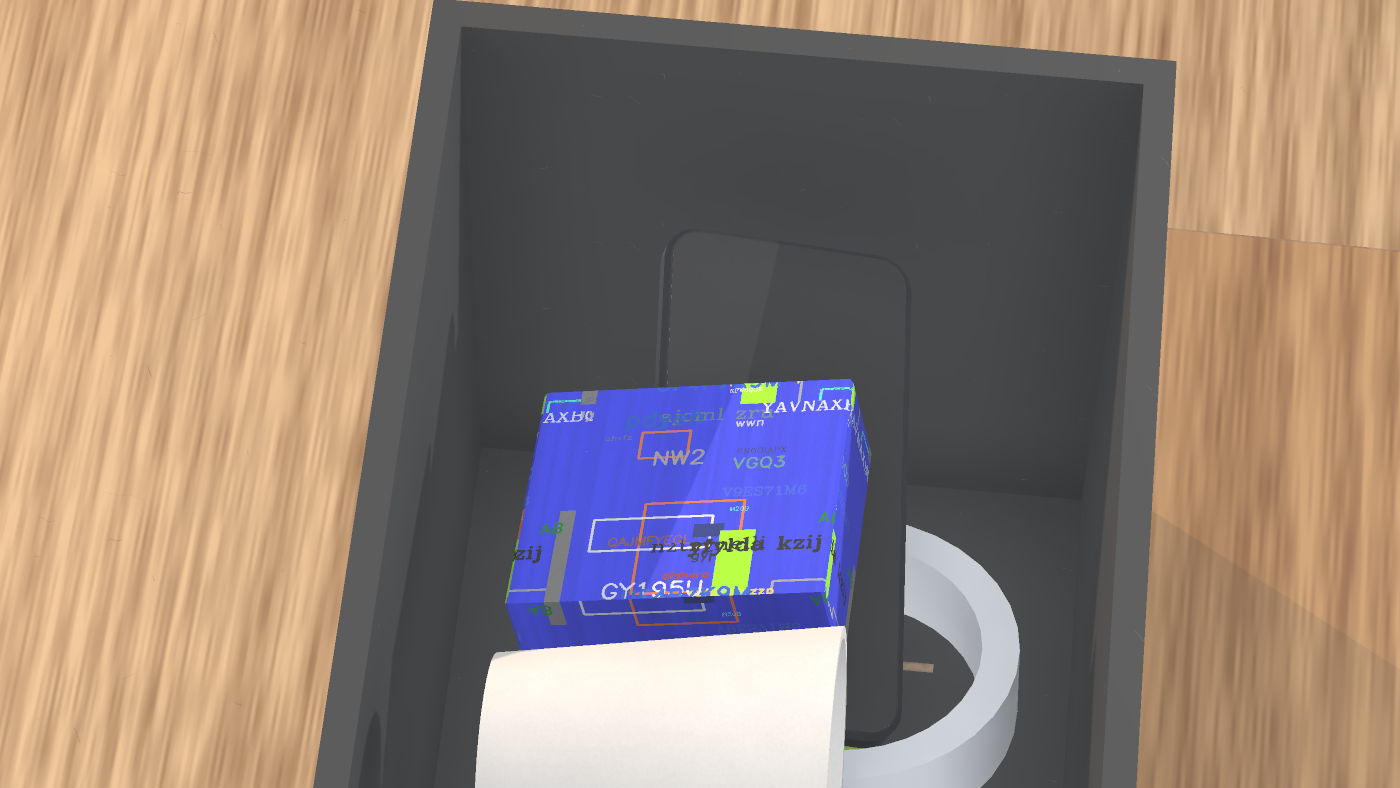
Give the depth of pixel (1229,167) relative to the camera. Measure in m. Answer: Around 2.6 metres.
How far is pixel (309,766) located from the box at (690,513)? Measure in m. Answer: Around 1.1 metres.
Which of pixel (309,766) and pixel (1212,674) is at the front, depth-wise? Answer: Pixel (1212,674).
From the camera, how far is the box at (690,513)? Measure in m. Answer: Around 1.3 metres.
Say whether pixel (1177,626) is located less than 0.7 metres from the camera that shot this. (yes/no) Answer: No.
the camera and pixel (871,557) less than 2 metres apart? (yes/no) Answer: Yes.
Pixel (1177,626) is how far from pixel (1229,167)? Measure in m. Answer: Around 1.1 metres.
From the camera, how far is pixel (1104,286)? Measure in m. Answer: Around 1.4 metres.
